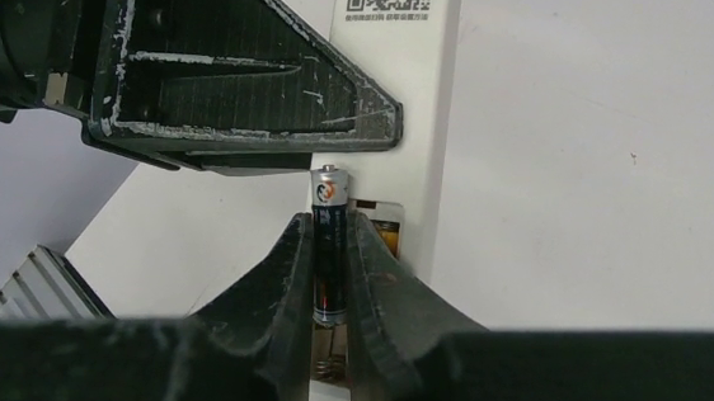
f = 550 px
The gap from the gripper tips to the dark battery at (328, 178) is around 0.6 inches.
